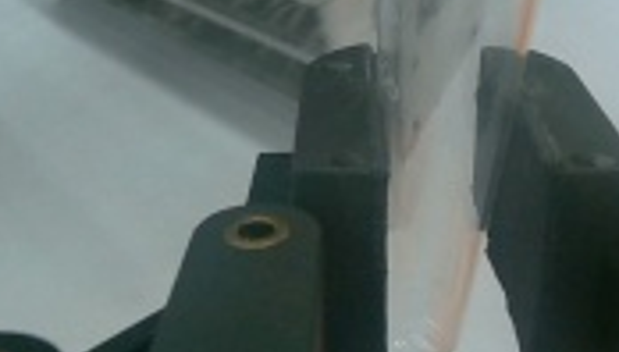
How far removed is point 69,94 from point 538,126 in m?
0.327

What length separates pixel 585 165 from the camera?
0.075 metres

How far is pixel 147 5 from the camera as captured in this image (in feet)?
1.230

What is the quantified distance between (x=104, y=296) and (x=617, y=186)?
0.233m

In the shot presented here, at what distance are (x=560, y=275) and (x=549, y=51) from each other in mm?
264

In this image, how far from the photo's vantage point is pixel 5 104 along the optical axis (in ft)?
1.242

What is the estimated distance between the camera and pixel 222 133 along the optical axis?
331 millimetres

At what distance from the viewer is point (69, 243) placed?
30.3 cm

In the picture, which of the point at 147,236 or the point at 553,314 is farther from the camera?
the point at 147,236

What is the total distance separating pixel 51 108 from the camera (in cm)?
36.9

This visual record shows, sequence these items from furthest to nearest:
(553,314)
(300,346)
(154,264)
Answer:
(154,264) > (553,314) > (300,346)

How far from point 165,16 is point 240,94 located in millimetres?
56

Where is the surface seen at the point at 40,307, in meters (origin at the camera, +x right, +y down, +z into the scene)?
(-0.093, 0.046, 0.284)

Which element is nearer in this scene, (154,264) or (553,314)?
(553,314)

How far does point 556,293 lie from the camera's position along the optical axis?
8.0 cm

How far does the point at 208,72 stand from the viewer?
14.29 inches

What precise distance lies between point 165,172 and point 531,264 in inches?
9.94

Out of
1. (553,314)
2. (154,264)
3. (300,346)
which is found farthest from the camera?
(154,264)

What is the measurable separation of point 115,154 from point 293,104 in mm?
78

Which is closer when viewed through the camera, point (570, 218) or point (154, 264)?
point (570, 218)

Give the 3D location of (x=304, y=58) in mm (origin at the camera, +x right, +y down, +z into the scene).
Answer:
(-1, -44, 288)

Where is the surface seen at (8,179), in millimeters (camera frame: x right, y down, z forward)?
(-125, 1, 337)

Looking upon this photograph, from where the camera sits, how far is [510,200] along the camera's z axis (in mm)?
85
